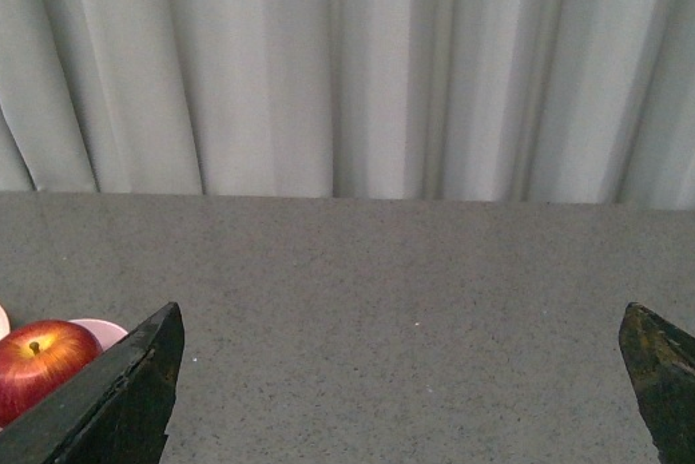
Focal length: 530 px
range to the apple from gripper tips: 13.5 inches
